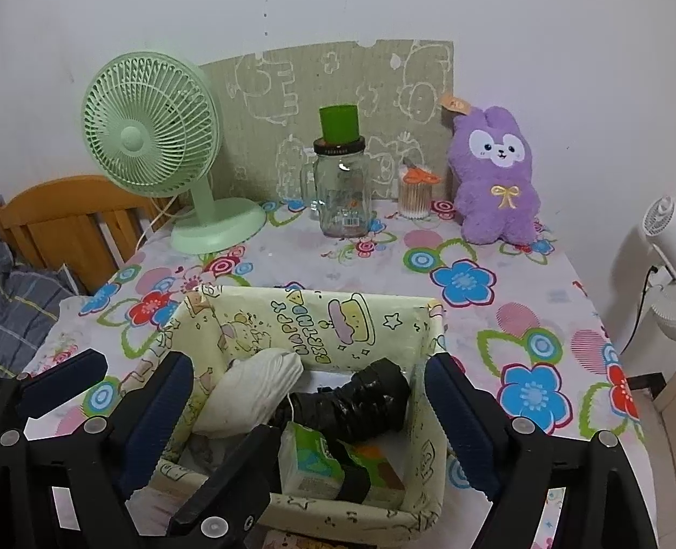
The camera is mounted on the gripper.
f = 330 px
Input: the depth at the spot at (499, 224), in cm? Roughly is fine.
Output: About 43cm
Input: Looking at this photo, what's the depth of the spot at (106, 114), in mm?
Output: About 316mm
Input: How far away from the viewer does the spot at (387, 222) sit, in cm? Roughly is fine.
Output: About 52cm
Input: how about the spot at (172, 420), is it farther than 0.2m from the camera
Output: No
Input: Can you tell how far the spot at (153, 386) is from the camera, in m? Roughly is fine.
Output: About 0.09m
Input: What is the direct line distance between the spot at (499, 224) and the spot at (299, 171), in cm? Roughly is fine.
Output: About 36cm
